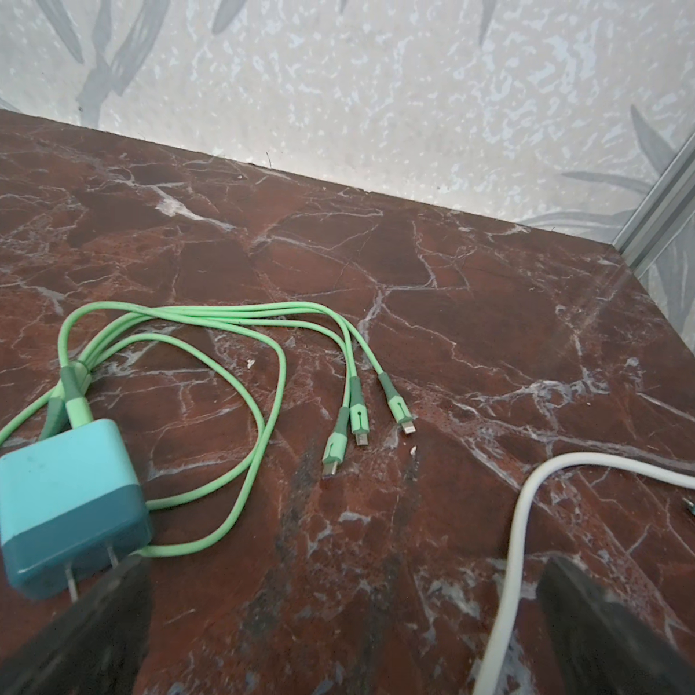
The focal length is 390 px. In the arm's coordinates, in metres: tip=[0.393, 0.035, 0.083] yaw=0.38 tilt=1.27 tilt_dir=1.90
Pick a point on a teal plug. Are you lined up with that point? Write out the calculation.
Teal plug: at (70, 505)
Where the gripper would land if lowered straight down: (304, 648)
Offset right in the picture ≈ -0.085 m
Offset up in the picture ≈ 0.030 m
Picture right, in the arm's axes = (cos(yaw), sin(yaw)) = (cos(0.38), sin(0.38)) = (0.929, 0.371)
Picture up, in the arm's axes = (-sin(yaw), cos(yaw)) = (-0.371, 0.929)
Move = offset right × picture right + offset up × picture up = -0.085 × (0.929, 0.371) + 0.030 × (-0.371, 0.929) = (-0.090, -0.004) m
Target = tip + move = (0.393, 0.035) + (-0.090, -0.004) = (0.303, 0.031) m
Distance to move = √((-0.090)² + (-0.004)²) = 0.090 m
Lined up (within 0.02 m)? 0.090 ≥ 0.02, so no
